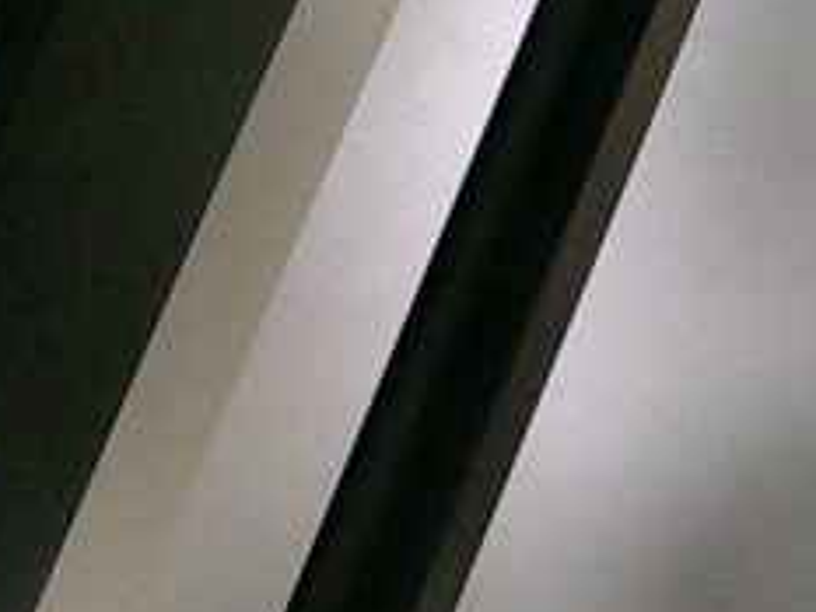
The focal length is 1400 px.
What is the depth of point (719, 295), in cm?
25.4
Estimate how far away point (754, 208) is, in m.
0.26
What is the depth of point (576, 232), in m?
0.10
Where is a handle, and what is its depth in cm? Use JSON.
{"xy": [408, 473], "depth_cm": 9.2}
